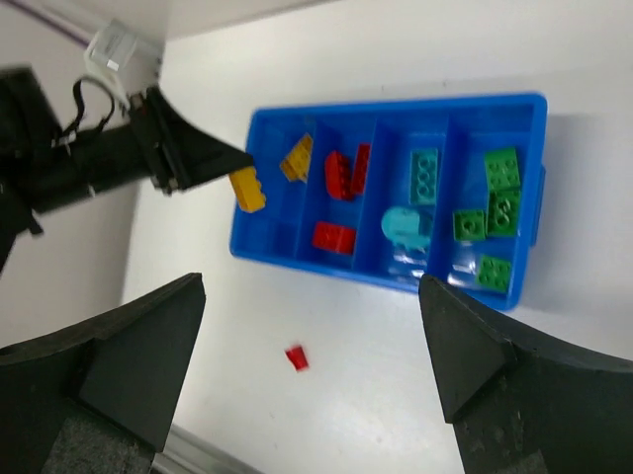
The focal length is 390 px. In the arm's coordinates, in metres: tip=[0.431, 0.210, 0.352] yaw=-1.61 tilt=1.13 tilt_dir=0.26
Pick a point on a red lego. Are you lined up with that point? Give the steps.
Red lego: at (330, 237)
Spot straight below the gripper: (478, 295)
Error right in the picture ≈ -0.160 m
Error up in the picture ≈ 0.071 m
Picture right, in the arm's axes = (cos(yaw), sin(yaw)) = (cos(-1.61), sin(-1.61)) = (-0.039, -0.999)
Picture up, in the arm's axes = (-sin(yaw), cos(yaw)) = (0.999, -0.039)
Move = error right × picture right + error up × picture up = -0.160 × (-0.039, -0.999) + 0.071 × (0.999, -0.039) = (0.077, 0.157) m
New position = tip + move = (0.431, 0.210) + (0.077, 0.157) = (0.508, 0.367) m
Distance to move = √(0.077² + 0.157²) = 0.175 m
Lined up (within 0.02 m)? 0.175 ≥ 0.02, so no
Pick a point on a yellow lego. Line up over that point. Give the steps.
Yellow lego: at (251, 199)
Spot straight below the gripper: (478, 295)
Error right in the picture ≈ -0.200 m
Error up in the picture ≈ 0.101 m
Picture right, in the arm's axes = (cos(yaw), sin(yaw)) = (cos(-1.61), sin(-1.61)) = (-0.039, -0.999)
Picture up, in the arm's axes = (-sin(yaw), cos(yaw)) = (0.999, -0.039)
Move = error right × picture right + error up × picture up = -0.200 × (-0.039, -0.999) + 0.101 × (0.999, -0.039) = (0.109, 0.196) m
New position = tip + move = (0.431, 0.210) + (0.109, 0.196) = (0.540, 0.406) m
Distance to move = √(0.109² + 0.196²) = 0.224 m
Lined up before moving (within 0.02 m)? 0.224 ≥ 0.02, so no
